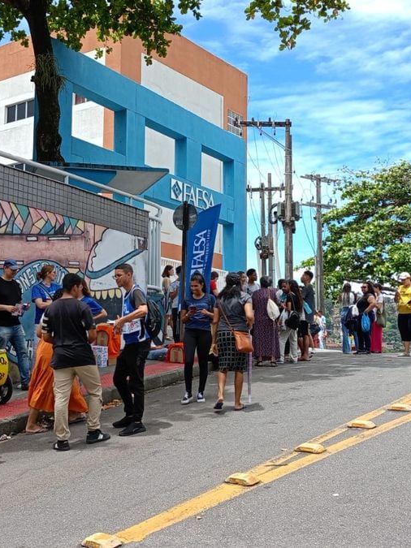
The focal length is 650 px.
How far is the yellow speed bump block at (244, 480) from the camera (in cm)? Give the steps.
Edge pixels: (225, 480), (260, 480)
Physical size ≈ 25.8 cm
Size in the image = 260 − 225 = 35 px
Depth = focal length × physical size ÷ size in the image = 650 × 25.8 ÷ 35 = 479.1 cm
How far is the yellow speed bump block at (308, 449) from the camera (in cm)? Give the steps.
Edge pixels: (295, 448), (326, 450)
Physical size ≈ 26.5 cm
Size in the image = √((326 − 295)² + (450 − 448)²) = 31 px
Depth = focal length × physical size ÷ size in the image = 650 × 26.5 ÷ 31 = 555.6 cm
